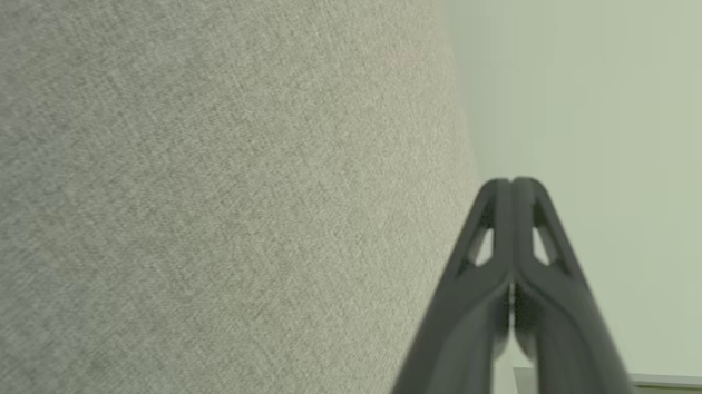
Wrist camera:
checking depth order, pixel (376, 237) or pixel (616, 130) nearer the camera?
Answer:
pixel (376, 237)
Pixel (361, 327) from pixel (178, 100), distance?
Answer:
14.0 centimetres
Out of pixel (366, 209) and pixel (51, 75), which one is the farther away?
Answer:
pixel (366, 209)
How much distance separates the camera from pixel (163, 81)?
Answer:
17.5 centimetres
What's the depth of pixel (361, 327) in this frame?
Answer:
27.0 centimetres
